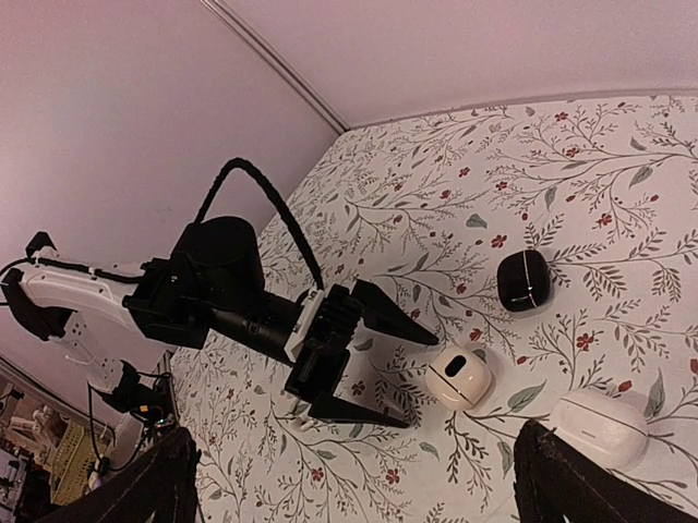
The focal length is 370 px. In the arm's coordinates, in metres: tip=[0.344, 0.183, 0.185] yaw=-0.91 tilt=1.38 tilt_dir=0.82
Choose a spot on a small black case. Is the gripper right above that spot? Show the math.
Small black case: at (521, 272)
Where the gripper would land: (532, 505)
Gap right in the picture ≈ 0.051 m (as if seen from straight overhead; perspective puts the point's pixel left of the landing spot)
Gap up in the picture ≈ 0.165 m
Picture right, in the arm's axes = (cos(yaw), sin(yaw)) = (cos(-0.91), sin(-0.91)) = (0.614, -0.790)
Picture up, in the arm's axes = (-sin(yaw), cos(yaw)) = (0.790, 0.614)
Move = gap right * picture right + gap up * picture up = 0.051 * (0.614, -0.790) + 0.165 * (0.790, 0.614) = (0.162, 0.061) m
New position = tip + move = (0.344, 0.183) + (0.162, 0.061) = (0.506, 0.244) m
Distance to move = sqrt(0.162^2 + 0.061^2) = 0.173 m
Lined up (within 0.02 m)? 0.173 >= 0.02, so no
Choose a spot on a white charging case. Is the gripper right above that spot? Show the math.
White charging case: at (600, 425)
Where the gripper would land: (532, 505)
Gap right in the picture ≈ 0.058 m
Gap up in the picture ≈ 0.028 m
Picture right, in the arm's axes = (cos(yaw), sin(yaw)) = (cos(-0.91), sin(-0.91)) = (0.614, -0.790)
Picture up, in the arm's axes = (-sin(yaw), cos(yaw)) = (0.790, 0.614)
Move = gap right * picture right + gap up * picture up = 0.058 * (0.614, -0.790) + 0.028 * (0.790, 0.614) = (0.058, -0.029) m
New position = tip + move = (0.344, 0.183) + (0.058, -0.029) = (0.402, 0.154) m
Distance to move = sqrt(0.058^2 + (-0.029)^2) = 0.065 m
Lined up (within 0.02 m)? 0.065 >= 0.02, so no
